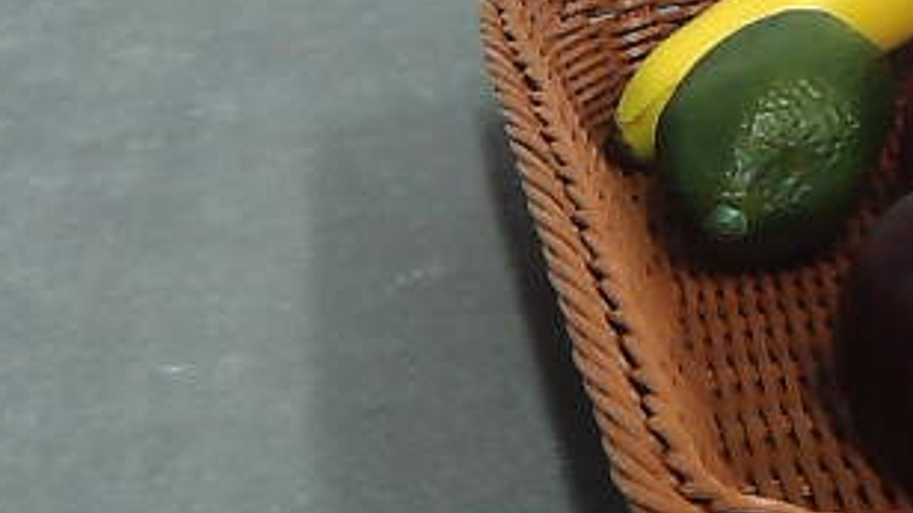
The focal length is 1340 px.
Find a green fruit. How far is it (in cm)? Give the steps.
Pixel: (772, 137)
Endpoints: (707, 245), (841, 22)
Span in the image = sqrt((841 - 707)**2 + (245 - 22)**2) = 260 px
Real span ~ 7.1 cm
Depth = focal length * real span / span in the image = 1340 * 7.1 / 260 = 36.6 cm
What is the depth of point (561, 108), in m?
0.353
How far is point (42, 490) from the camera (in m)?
0.338
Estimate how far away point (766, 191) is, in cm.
33.5
